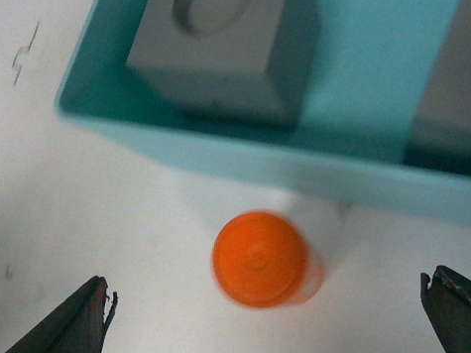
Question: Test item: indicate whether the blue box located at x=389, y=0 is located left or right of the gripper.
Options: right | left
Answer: right

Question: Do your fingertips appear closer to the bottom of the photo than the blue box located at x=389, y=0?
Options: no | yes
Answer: yes

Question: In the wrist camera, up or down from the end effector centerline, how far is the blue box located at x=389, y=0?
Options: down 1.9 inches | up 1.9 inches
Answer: up 1.9 inches

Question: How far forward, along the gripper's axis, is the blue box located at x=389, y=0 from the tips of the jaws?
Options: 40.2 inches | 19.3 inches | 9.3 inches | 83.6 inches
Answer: 9.3 inches

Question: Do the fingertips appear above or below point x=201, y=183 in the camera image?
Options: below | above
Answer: below

